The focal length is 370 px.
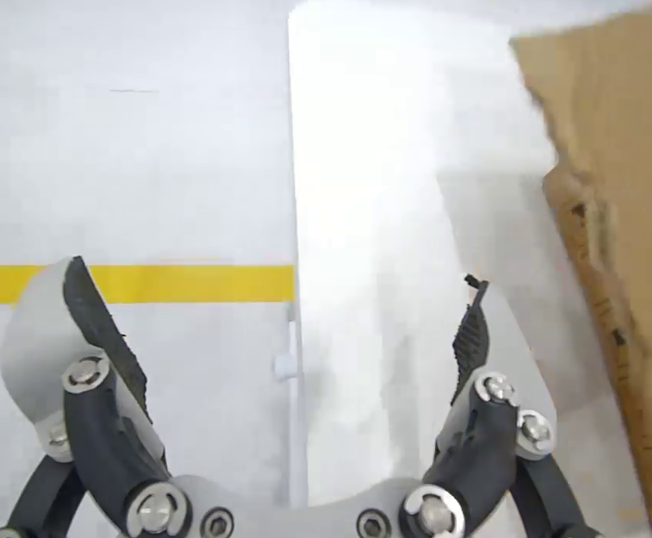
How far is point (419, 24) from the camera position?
33.2 centimetres

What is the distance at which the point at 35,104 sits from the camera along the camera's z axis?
972 millimetres

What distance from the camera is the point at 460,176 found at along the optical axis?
261mm

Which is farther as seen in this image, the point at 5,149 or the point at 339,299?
the point at 5,149

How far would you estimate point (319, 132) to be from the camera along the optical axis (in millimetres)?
248

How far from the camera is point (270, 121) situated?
3.709 feet

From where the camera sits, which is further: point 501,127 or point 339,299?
point 501,127

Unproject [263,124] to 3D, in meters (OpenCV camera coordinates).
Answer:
(-0.191, -0.442, 1.120)

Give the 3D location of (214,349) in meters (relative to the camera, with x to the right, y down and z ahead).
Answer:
(-0.250, 0.180, 0.813)

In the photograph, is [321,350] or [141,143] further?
[141,143]

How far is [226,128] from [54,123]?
1.590 feet

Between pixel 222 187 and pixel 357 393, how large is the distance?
0.91 m

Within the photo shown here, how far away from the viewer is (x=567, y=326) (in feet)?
0.76

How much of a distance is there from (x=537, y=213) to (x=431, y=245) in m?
0.09

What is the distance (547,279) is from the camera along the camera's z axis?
0.794ft

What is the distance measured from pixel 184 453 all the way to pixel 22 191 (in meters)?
0.76

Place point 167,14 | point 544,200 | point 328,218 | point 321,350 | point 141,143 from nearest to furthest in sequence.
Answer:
point 321,350
point 328,218
point 544,200
point 141,143
point 167,14

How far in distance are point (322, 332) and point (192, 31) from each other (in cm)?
142.8

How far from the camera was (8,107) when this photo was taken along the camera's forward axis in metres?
0.95

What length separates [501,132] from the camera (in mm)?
292

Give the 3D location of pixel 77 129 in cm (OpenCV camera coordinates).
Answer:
(-69.6, -39.3, 96.9)

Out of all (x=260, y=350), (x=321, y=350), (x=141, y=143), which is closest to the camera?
(x=321, y=350)

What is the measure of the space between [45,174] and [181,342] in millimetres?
588
